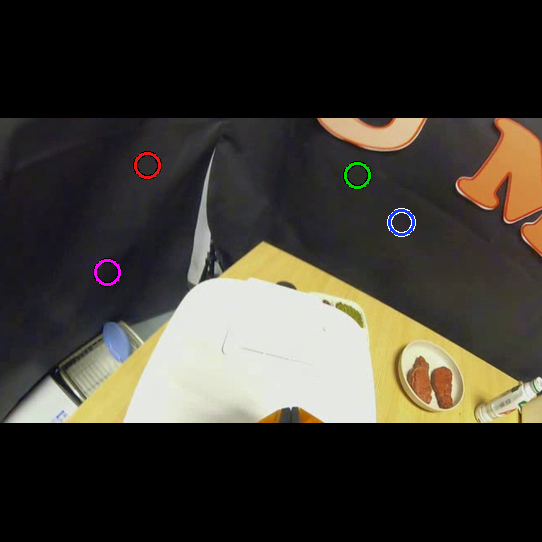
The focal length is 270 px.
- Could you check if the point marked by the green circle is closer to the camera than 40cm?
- no
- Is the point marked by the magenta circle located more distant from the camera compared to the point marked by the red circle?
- yes
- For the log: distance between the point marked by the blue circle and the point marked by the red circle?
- 71.0cm
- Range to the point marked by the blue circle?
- 63.7cm
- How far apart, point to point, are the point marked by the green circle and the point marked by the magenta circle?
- 80.4cm
